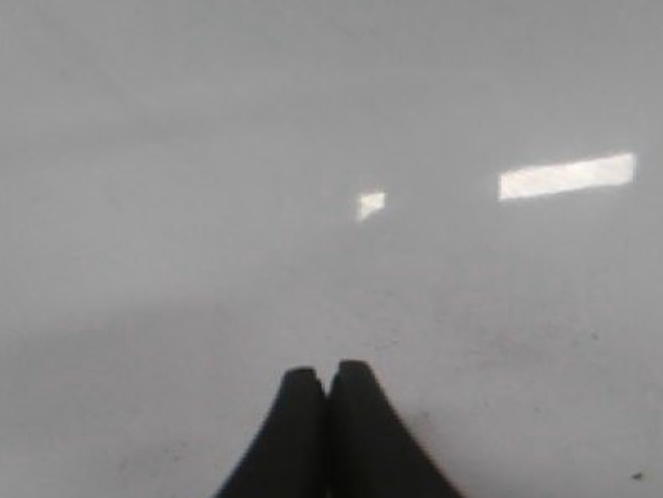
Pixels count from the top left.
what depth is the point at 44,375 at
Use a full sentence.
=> The point at 44,375 lies at roughly 18.3 cm from the camera.
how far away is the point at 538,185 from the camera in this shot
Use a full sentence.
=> Seen from the camera, the point at 538,185 lies at a depth of 16.4 cm.
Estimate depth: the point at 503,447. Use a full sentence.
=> The distance from the camera to the point at 503,447 is 17.2 cm.
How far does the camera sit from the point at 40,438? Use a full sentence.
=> Relative to the camera, the point at 40,438 sits at a depth of 18.6 cm.
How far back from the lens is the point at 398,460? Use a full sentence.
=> The camera's distance to the point at 398,460 comes out to 8.8 cm.
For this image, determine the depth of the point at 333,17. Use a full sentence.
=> The camera sees the point at 333,17 at a depth of 16.4 cm.
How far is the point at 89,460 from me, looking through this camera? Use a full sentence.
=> From the lens, the point at 89,460 is about 18.6 cm away.
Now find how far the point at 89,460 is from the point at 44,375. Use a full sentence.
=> The segment joining the point at 44,375 and the point at 89,460 has a length of 2.2 cm.
